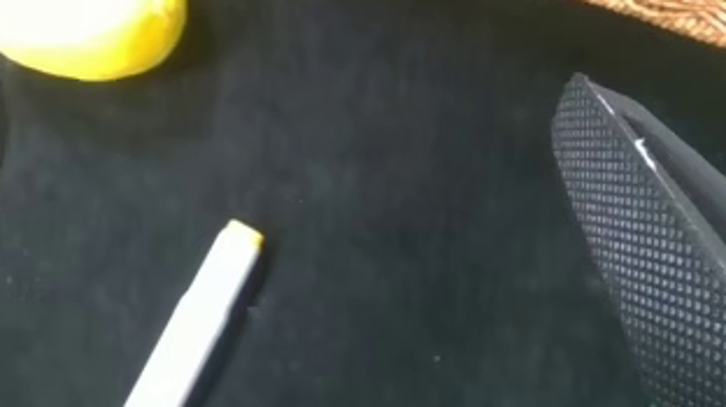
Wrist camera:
(1) Estimate depth: the surface at 501,140.
Solution: Approximately 10.3 inches.
(2) For this image, determine the depth of the surface at 112,259.
Solution: Approximately 10.2 inches.
(3) Give the depth of the surface at 538,343 relative to the camera.
Solution: Approximately 9.8 inches.
